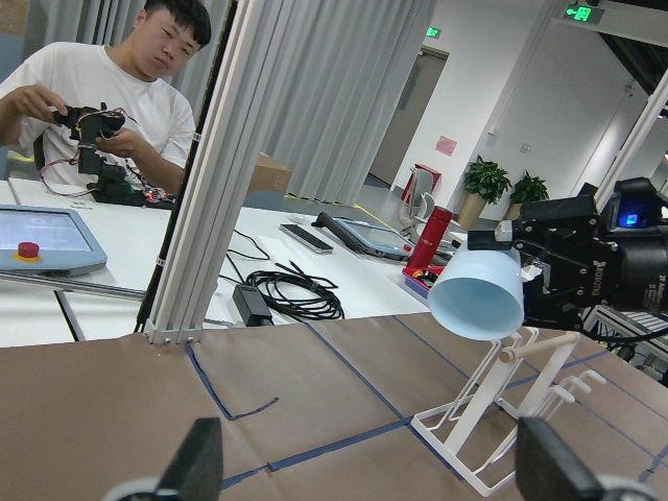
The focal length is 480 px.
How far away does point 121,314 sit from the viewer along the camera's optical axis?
0.77 m

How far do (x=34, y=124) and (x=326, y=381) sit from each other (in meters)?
1.11

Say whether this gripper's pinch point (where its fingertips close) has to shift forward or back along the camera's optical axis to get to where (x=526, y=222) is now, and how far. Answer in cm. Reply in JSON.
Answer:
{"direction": "forward", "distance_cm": 27.2}

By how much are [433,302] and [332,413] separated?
9.86 inches

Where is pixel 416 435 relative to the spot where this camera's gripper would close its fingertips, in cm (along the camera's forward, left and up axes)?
(49.7, -9.7, -19.1)

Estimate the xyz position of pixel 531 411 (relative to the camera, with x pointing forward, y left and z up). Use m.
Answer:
(0.704, -0.284, -0.232)

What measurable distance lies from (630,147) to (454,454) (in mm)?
1103

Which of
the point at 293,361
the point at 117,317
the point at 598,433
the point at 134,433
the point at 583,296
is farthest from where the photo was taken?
the point at 598,433

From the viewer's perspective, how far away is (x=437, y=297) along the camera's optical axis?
470 mm

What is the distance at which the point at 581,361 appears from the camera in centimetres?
118.3

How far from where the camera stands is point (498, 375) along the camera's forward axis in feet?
1.92

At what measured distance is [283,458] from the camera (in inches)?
20.73

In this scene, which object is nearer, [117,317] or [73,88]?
[117,317]

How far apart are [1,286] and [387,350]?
24.11 inches

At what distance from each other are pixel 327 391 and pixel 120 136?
39.16 inches

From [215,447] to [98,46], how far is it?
1.67 m

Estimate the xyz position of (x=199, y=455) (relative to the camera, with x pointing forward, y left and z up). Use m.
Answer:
(0.121, 0.034, -0.051)

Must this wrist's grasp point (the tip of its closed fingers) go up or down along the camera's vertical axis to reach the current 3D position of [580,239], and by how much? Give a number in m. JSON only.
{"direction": "up", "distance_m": 0.069}

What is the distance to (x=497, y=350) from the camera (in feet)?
2.15

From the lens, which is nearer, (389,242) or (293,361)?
(293,361)

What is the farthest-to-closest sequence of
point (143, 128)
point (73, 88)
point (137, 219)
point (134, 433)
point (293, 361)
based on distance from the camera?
point (143, 128) → point (73, 88) → point (137, 219) → point (293, 361) → point (134, 433)

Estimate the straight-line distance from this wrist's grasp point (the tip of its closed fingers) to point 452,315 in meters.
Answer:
0.33

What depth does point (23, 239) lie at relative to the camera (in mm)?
796

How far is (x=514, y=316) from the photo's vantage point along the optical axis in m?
0.45

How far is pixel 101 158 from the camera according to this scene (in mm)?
1123

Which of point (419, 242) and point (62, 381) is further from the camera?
point (419, 242)

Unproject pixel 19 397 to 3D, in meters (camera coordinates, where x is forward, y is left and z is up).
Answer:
(0.465, 0.306, -0.140)
